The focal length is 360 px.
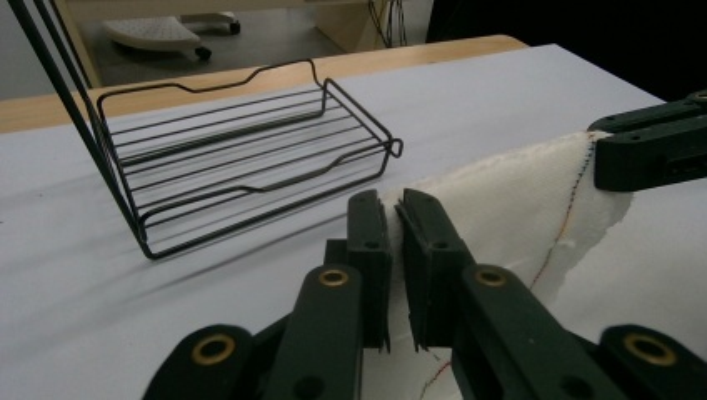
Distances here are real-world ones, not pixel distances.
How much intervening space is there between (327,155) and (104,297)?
20.4 cm

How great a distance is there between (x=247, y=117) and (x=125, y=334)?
0.231 meters

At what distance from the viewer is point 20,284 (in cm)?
21.9

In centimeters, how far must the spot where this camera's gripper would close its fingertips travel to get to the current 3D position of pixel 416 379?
5.1

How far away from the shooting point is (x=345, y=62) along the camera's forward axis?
0.526 meters

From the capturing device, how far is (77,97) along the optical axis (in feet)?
1.264

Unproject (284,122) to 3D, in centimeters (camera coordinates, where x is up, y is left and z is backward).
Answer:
(8.0, 7.2, -37.2)

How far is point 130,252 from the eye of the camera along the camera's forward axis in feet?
0.798

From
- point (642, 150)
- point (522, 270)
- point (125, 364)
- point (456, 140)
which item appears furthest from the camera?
point (456, 140)

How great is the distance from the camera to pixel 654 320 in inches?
10.25

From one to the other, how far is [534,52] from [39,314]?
706 mm

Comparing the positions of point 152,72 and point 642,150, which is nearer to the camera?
point 642,150

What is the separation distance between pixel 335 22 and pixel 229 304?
1.990 meters

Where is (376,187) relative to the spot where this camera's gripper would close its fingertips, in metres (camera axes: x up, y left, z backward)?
(0.019, -0.010, -0.209)

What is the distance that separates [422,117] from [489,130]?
0.078 meters

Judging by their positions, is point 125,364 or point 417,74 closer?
point 125,364

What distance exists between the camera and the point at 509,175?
0.132m

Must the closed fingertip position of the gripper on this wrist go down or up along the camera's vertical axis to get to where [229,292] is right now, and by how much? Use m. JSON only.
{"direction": "down", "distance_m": 0.052}

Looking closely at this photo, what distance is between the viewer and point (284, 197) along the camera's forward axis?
29.8 centimetres

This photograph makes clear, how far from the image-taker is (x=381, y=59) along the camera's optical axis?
54.9 cm

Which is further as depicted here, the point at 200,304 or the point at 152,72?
the point at 152,72

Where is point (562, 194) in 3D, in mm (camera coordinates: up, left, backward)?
(2, -82, -142)

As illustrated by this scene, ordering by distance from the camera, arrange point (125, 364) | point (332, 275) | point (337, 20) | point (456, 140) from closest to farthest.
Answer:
point (332, 275)
point (125, 364)
point (456, 140)
point (337, 20)

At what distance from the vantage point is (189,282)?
0.768ft

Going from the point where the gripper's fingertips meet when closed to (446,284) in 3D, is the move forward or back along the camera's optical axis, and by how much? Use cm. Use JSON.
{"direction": "back", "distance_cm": 3.5}

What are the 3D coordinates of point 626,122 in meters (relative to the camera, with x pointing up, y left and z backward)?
(0.032, -0.113, -0.149)
